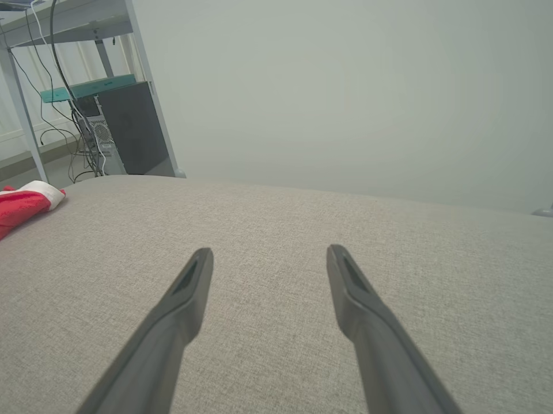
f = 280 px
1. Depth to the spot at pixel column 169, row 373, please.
0.063 m
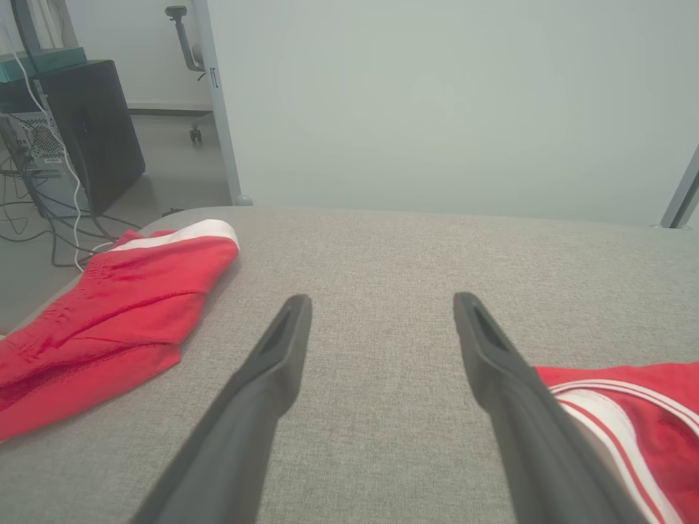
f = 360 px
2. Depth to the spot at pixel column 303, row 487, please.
0.196 m
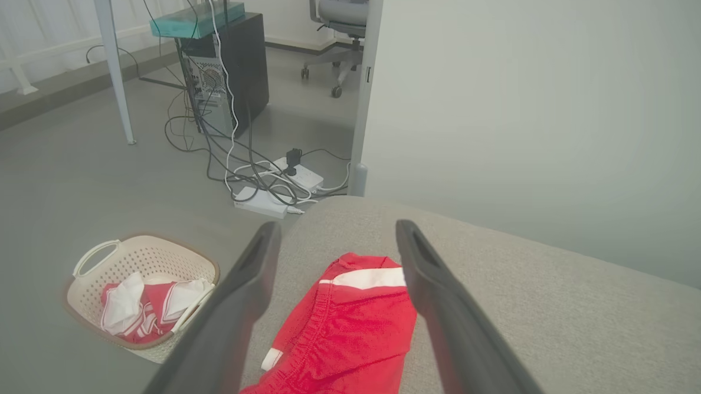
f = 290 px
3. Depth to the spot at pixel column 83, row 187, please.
1.060 m
